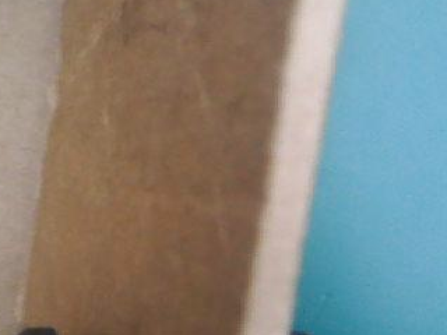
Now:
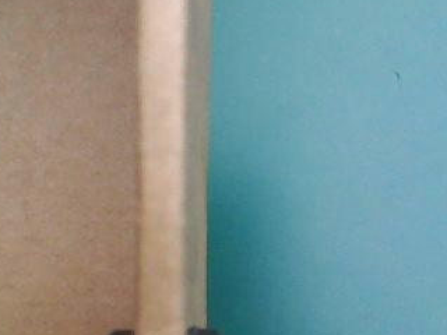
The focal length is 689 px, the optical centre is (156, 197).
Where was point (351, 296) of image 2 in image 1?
[440, 226]
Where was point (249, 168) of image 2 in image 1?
out of view
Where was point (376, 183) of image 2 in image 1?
out of view
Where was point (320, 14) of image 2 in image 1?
out of view
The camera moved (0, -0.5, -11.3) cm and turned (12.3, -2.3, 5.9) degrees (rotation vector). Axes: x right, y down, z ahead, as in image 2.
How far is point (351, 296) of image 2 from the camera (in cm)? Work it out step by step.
In image 1: (440, 226)
Lens distortion: small
With the camera's turn undone = (440, 226) rotated by (-12.3, 2.3, -5.9) degrees = (491, 347)
Disparity in x = 491 - 351 = 140 px
Pixels from centre = 491 - 156 = 335 px
Depth = (focal length × move right - pixels from centre × move ahead) / disparity = (689 × 0 - 335 × (-11.3)) / 140 = (0 - (-3785.5)) / 140 = 3785.5 / 140 = 27.0 cm
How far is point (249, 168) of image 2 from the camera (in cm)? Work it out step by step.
In image 1: out of view, so can't triangulate
Depth by eye ≈ 29.4 cm
